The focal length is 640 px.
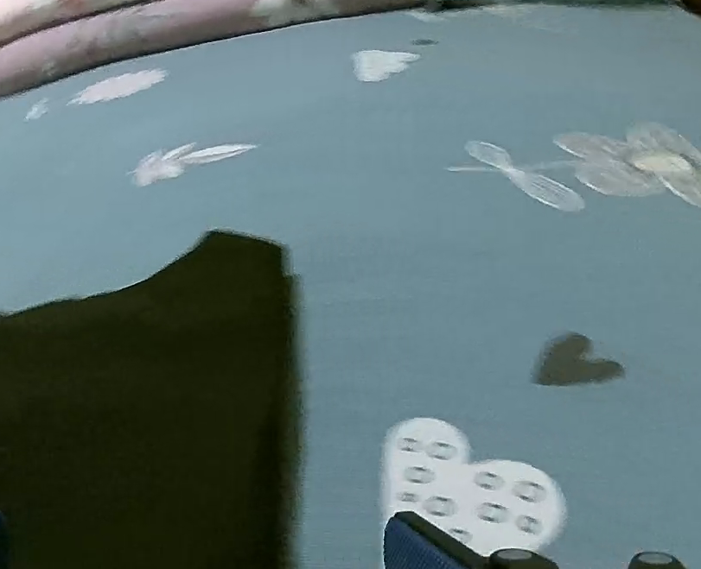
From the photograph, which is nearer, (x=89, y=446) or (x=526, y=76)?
(x=89, y=446)

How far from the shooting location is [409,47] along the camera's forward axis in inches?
29.56

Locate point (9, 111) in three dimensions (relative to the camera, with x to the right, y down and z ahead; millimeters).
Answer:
(-530, -296, 909)

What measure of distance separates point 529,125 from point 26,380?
0.42m

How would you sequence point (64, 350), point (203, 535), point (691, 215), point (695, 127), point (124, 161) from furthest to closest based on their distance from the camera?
point (124, 161), point (695, 127), point (691, 215), point (64, 350), point (203, 535)

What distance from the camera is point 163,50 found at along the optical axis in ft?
3.38

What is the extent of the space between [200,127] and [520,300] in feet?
1.35

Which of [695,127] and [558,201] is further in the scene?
[695,127]

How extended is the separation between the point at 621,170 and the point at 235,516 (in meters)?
0.36

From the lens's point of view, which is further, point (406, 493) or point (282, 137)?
point (282, 137)

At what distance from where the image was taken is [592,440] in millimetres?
240

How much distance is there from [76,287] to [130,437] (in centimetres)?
17.7

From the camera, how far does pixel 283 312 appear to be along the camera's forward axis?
309 mm

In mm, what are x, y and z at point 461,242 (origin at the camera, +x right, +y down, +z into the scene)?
(65, -25, 373)

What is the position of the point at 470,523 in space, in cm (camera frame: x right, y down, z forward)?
(4.6, 8.3, 21.8)

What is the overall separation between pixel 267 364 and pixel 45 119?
684mm

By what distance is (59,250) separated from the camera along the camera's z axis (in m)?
0.44

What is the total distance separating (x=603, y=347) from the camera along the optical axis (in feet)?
0.93

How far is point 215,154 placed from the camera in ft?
1.79

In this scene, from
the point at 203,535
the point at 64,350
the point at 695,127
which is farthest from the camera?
the point at 695,127

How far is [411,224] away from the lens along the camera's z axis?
15.63 inches

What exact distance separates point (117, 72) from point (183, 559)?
34.87 inches

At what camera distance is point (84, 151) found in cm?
62.8
